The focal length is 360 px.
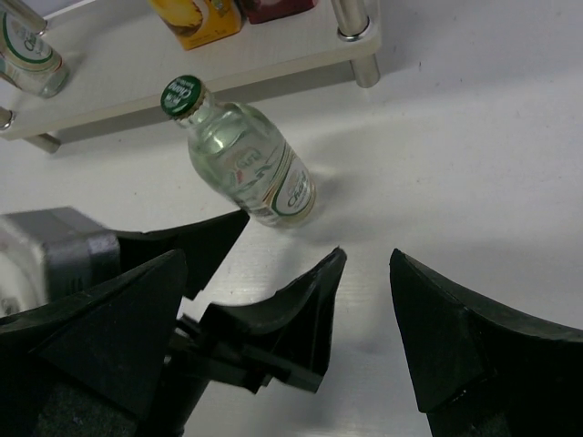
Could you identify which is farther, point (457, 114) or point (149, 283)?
point (457, 114)

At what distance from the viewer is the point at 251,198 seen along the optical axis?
24.2 cm

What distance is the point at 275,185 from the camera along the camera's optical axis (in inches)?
9.72

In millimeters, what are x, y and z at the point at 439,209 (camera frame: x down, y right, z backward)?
(-6, 116, -294)

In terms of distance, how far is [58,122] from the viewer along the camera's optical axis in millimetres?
424

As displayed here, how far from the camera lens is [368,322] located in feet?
0.935

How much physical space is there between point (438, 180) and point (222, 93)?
272 mm

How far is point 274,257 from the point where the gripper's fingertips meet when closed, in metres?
0.186

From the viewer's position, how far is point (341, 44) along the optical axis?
1.001ft

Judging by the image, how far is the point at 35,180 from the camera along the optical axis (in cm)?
50.7

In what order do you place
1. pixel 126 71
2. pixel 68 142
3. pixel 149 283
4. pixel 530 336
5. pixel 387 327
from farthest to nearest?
pixel 68 142, pixel 126 71, pixel 387 327, pixel 149 283, pixel 530 336

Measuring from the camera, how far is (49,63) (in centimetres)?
42.4

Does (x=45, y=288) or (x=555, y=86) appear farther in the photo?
(x=555, y=86)

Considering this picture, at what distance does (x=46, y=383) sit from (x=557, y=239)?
304mm

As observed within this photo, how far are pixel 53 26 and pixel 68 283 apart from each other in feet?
1.831

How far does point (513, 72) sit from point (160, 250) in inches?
12.77

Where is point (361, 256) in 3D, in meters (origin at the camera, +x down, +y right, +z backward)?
(0.034, 0.053, -0.305)

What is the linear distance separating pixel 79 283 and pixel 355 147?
0.892ft

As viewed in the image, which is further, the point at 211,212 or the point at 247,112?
the point at 211,212

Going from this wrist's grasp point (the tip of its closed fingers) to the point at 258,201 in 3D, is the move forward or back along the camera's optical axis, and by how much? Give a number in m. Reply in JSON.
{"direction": "forward", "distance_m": 0.099}

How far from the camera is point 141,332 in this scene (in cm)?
11.0

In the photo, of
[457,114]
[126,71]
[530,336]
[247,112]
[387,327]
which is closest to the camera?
[530,336]

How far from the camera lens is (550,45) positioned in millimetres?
307

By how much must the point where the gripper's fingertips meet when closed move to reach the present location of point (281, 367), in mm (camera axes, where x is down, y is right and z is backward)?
(51, -3, -14)

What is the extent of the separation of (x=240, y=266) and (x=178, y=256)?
20.2cm

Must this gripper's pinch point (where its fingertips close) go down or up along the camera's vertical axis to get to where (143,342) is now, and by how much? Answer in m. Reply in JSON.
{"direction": "down", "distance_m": 0.021}

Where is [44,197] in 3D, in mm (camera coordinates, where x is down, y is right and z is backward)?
(-27, -351, -488)
